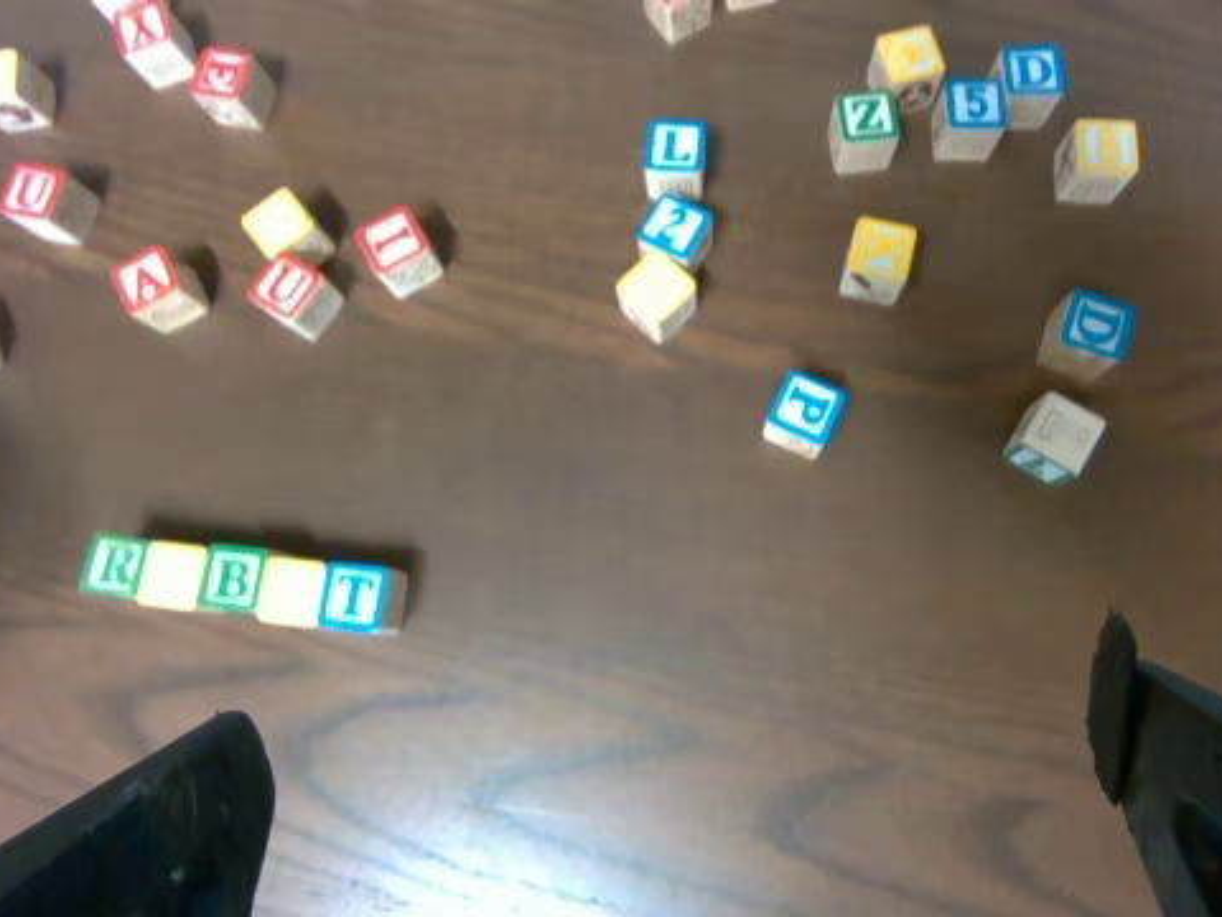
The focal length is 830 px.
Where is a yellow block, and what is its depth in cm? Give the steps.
Pixel: (171, 571)
Edge pixels: (164, 608), (179, 543)
Span in the image = √((179 − 164)² + (608 − 543)²) = 67 px
Real span ≈ 3.1 cm
Depth = focal length × real span ÷ span in the image = 830 × 3.1 ÷ 67 = 38.4 cm
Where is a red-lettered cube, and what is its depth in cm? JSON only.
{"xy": [154, 281], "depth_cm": 42.6}
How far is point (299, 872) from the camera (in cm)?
38.7
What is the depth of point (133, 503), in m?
0.43
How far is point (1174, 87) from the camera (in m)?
0.46
